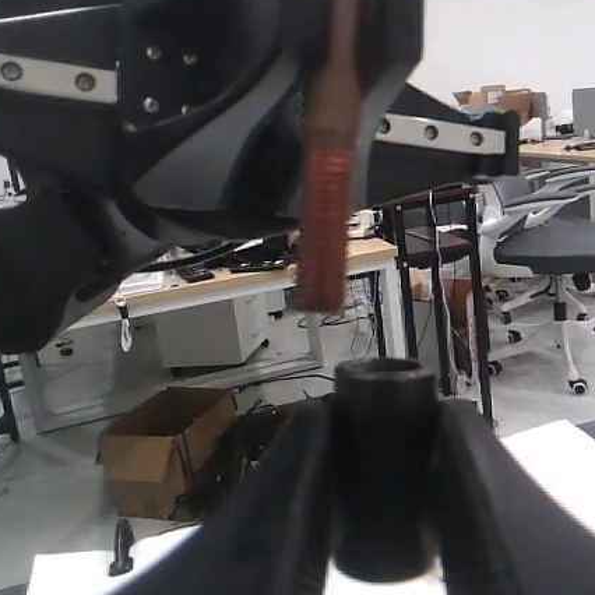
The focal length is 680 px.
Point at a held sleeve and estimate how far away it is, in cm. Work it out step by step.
Pixel: (386, 468)
Edges: (385, 358), (385, 581)
Size in pixels = 581 - 358 = 223 px
Real size: about 3.4 cm
Distance = focal length * real size / size in pixels = 680 * 3.4 / 223 = 10.4 cm
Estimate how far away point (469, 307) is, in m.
2.462
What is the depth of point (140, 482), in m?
1.979
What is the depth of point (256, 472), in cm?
9.1
